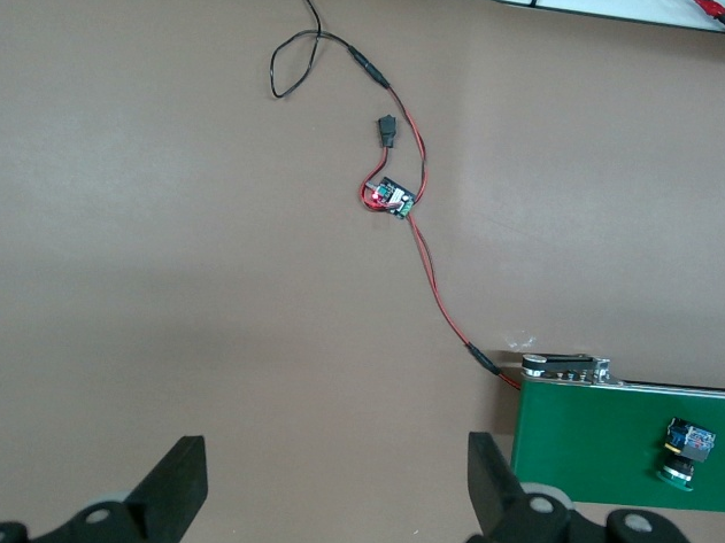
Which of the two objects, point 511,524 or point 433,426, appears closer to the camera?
point 511,524

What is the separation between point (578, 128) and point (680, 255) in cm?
22.3

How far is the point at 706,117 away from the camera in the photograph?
57.6 cm

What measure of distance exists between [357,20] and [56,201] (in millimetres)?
441

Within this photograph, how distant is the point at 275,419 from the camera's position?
23.46 inches

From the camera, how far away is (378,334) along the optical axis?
23.23 inches

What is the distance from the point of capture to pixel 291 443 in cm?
60.0

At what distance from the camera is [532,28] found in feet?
1.834

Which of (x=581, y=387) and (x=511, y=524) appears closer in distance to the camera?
(x=511, y=524)

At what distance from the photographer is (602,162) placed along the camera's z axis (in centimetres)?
57.7

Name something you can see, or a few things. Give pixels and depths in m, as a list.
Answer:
- small circuit board (391,196): 0.564 m

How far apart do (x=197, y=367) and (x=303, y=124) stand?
0.345 metres

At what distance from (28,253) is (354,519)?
556 mm

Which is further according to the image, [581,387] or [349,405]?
[349,405]

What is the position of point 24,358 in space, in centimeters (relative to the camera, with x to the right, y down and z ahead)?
(-44.0, 11.4, 57.8)

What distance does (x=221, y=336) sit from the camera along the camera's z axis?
584mm

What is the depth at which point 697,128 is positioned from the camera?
0.577 metres

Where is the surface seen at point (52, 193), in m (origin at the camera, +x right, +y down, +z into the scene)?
(-0.391, -0.098, 0.561)
